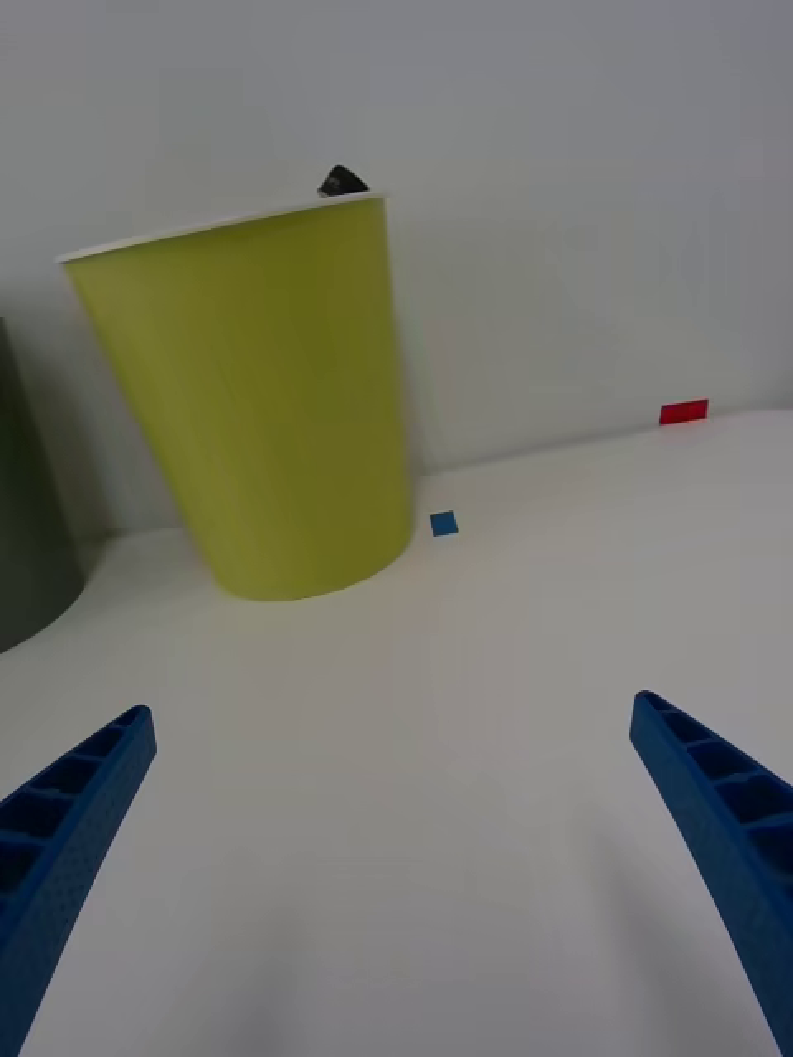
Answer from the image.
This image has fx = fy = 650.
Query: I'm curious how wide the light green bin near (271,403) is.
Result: About 0.168 meters, judging by the image.
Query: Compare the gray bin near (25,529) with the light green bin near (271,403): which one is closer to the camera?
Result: Pretty sure it's the light green bin.
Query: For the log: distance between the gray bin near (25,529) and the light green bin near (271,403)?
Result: Approximately 0.210 meters.
